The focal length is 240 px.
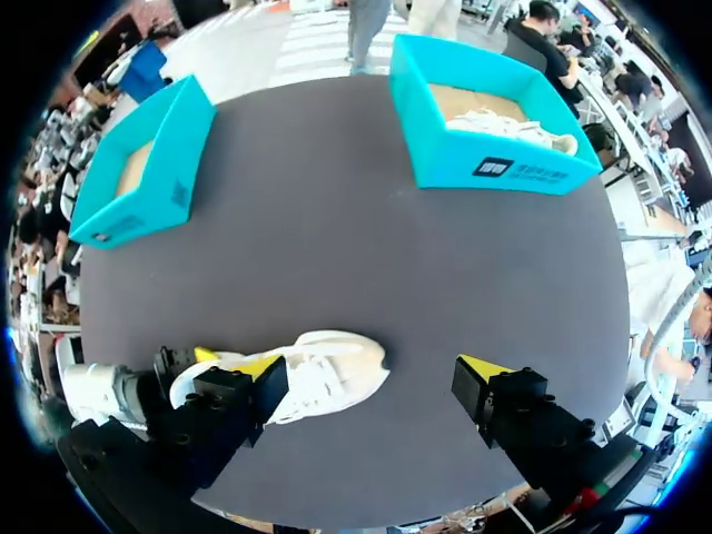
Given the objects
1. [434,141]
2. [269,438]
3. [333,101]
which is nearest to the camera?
[434,141]

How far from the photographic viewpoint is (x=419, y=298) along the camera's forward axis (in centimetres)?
32.6

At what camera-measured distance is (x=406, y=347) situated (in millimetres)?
315

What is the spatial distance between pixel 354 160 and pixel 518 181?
286mm

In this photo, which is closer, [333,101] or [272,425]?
[272,425]

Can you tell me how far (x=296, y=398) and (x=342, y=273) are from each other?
0.178m

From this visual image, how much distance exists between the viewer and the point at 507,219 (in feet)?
1.167

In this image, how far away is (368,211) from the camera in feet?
1.117

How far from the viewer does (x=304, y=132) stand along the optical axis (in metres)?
0.357

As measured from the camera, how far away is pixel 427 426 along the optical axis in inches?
11.74

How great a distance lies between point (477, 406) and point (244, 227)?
1.213ft

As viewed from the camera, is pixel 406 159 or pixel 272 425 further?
pixel 406 159

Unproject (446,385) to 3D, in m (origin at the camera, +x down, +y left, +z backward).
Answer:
(0.167, -0.112, -0.310)

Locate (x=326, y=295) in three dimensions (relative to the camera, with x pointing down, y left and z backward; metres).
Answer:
(0.030, 0.062, -0.319)

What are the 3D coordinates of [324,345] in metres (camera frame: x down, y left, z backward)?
(0.081, 0.053, -0.252)

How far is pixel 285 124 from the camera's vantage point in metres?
0.360

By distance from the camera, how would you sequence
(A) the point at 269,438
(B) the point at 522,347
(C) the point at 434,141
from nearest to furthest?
(C) the point at 434,141, (A) the point at 269,438, (B) the point at 522,347

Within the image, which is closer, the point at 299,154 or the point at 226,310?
the point at 226,310

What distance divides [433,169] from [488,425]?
313 millimetres

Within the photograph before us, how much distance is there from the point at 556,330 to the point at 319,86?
27.44 inches

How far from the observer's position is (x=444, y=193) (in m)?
0.354

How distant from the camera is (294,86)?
37.8cm

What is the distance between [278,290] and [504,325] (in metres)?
0.351
